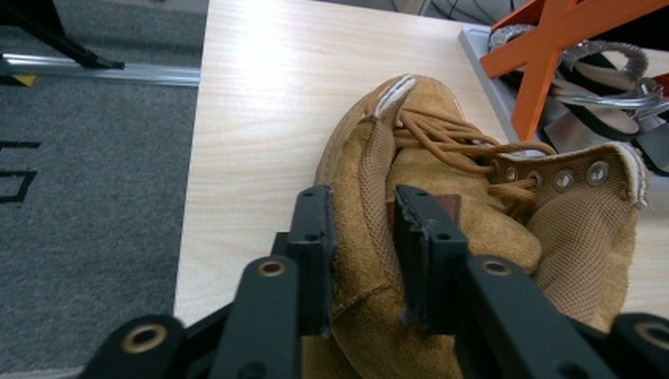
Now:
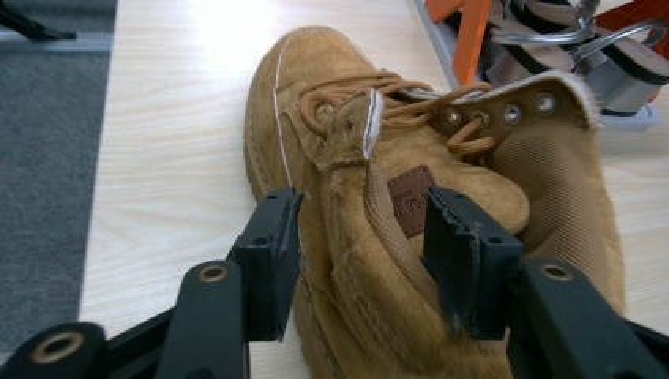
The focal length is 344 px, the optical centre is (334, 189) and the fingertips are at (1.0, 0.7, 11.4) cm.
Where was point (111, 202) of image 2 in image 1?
[199, 232]
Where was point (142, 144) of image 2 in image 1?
[226, 176]
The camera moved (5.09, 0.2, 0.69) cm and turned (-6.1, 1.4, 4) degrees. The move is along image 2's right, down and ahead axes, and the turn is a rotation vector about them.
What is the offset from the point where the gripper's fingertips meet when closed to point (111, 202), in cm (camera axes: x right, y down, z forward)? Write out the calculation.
In image 1: (199, 232)
Lens distortion: small
Without the rotation = (199, 232) rotated by (6.1, -1.4, -4) degrees = (193, 205)
Shift in x = 193 - 111 = 82 px
Pixels from centre = 193 - 334 = -141 px
Depth = (focal length × move right - pixels from centre × move ahead) / shift = (344 × 5.09 - (-141) × 0.69) / 82 = (1750.96 - (-97.29)) / 82 = 1848.25 / 82 = 22.5 cm
Right of the camera ≈ -14.7 cm
Down from the camera ≈ 0.9 cm
Offset = (right, down, depth) - fingertips = (-14.7, 0.9, 22.5) - (1.0, 0.7, 11.4) = (-15.7, 0.2, 11.1) cm
Between the fingers? no
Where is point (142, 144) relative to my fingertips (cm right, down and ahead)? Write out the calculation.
In image 1: (226, 176)
Lens distortion: small
Without the rotation = (226, 176) rotated by (6.1, -1.4, -4) degrees = (214, 147)
Shift in x = 214 - 142 = 72 px
Pixels from centre = 214 - 334 = -120 px
Depth = (focal length × move right - pixels from centre × move ahead) / shift = (344 × 5.09 - (-120) × 0.69) / 72 = (1750.96 - (-82.8)) / 72 = 1833.76 / 72 = 25.5 cm
Right of the camera = (x - centre x) × depth / focal length = (142 - 334) × 25.5 / 344 = -14.2 cm
Down from the camera = (y - centre y) × depth / focal length = (144 - 189) × 25.5 / 344 = -3.3 cm
Offset = (right, down, depth) - fingertips = (-14.2, -3.3, 25.5) - (1.0, 0.7, 11.4) = (-15.2, -4.0, 14.1) cm
Between the fingers? no
